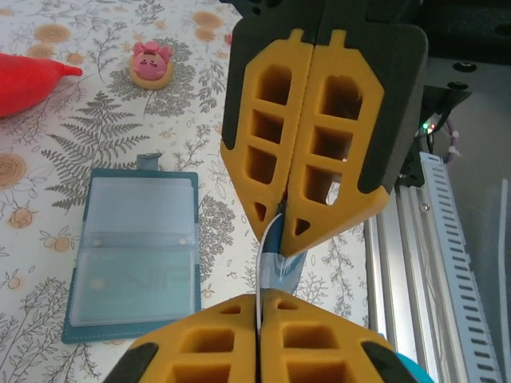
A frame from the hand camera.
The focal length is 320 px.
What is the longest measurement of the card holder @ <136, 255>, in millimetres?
156 mm.

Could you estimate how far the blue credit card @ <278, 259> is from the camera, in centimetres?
10.2 cm.

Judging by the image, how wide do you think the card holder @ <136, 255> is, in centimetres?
10.2 cm.

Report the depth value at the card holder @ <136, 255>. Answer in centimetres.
27.4 cm.

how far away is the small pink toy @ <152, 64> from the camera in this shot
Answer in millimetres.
366 mm.

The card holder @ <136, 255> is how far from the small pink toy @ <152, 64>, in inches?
8.9 in.

